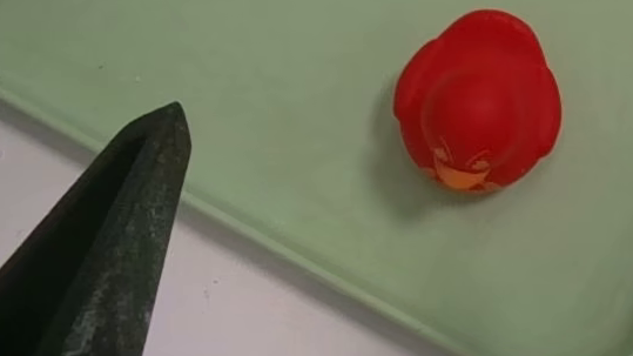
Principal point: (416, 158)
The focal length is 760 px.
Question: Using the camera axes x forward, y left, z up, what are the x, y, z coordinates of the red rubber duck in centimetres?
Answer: [18.8, -1.5, 1.7]

